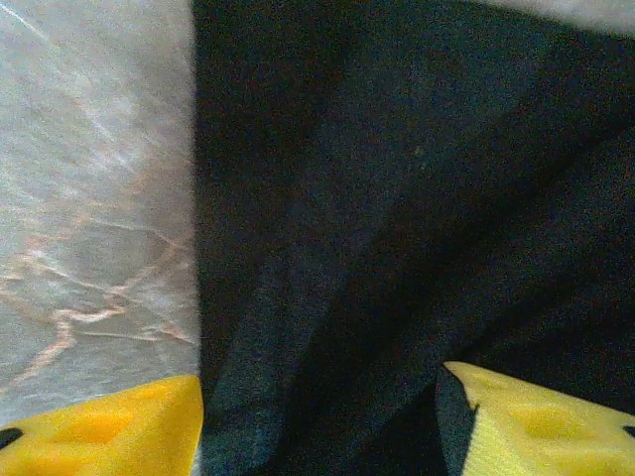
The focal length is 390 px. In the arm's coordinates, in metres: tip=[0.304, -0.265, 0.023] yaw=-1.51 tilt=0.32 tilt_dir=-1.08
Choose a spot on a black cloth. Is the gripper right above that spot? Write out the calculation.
Black cloth: at (415, 185)
Going straight down, the gripper lands at: (306, 357)
Offset right in the image ≈ 0.030 m
Offset up in the image ≈ 0.043 m
Image right, in the arm's axes = (cos(yaw), sin(yaw)) = (cos(-1.51), sin(-1.51)) = (0.061, -0.998)
Image up, in the arm's axes = (-sin(yaw), cos(yaw)) = (0.998, 0.061)
Move = offset right · image right + offset up · image up = 0.030 · (0.061, -0.998) + 0.043 · (0.998, 0.061) = (0.045, -0.027) m
New position = tip + move = (0.304, -0.265) + (0.045, -0.027) = (0.349, -0.292) m
Length of the move = √(0.045² + (-0.027)²) = 0.052 m
Lined up (within 0.02 m)? 0.052 ≥ 0.02, so no
